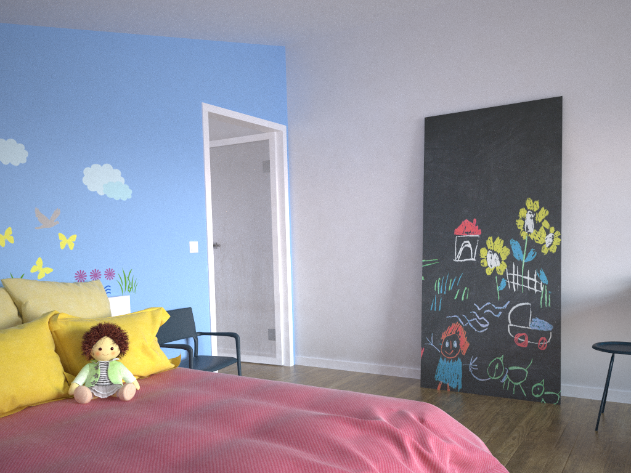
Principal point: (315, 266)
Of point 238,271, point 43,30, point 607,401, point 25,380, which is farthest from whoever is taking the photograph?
point 238,271

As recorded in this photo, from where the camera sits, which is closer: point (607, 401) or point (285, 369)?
point (607, 401)

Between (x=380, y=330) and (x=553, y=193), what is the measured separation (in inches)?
65.9

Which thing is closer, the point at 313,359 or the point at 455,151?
the point at 455,151

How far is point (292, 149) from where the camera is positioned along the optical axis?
4.82 meters

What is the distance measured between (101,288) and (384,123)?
2.51m

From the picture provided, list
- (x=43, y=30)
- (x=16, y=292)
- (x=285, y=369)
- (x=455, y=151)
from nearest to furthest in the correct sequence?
(x=16, y=292) → (x=43, y=30) → (x=455, y=151) → (x=285, y=369)

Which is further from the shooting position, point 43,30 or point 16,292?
point 43,30

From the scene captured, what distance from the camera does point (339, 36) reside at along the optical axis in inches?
177

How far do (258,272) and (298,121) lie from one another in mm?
1383

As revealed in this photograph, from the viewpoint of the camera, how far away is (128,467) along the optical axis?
1.57 m

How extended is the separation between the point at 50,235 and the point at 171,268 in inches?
34.8

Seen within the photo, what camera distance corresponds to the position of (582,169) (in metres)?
3.59

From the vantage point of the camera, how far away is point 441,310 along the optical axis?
398cm

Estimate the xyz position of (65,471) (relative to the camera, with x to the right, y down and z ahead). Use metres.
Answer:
(-0.71, 0.58, 1.54)

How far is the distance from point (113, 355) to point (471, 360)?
249 cm

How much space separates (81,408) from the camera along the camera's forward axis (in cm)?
215

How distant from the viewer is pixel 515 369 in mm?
3680

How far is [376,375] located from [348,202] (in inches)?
56.9

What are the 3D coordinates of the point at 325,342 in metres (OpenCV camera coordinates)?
(0.09, 0.66, 4.74)

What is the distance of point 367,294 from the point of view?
4.49 m

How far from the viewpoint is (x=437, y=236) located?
13.2 ft

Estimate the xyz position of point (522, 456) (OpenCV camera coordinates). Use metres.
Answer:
(1.03, 0.95, 2.71)
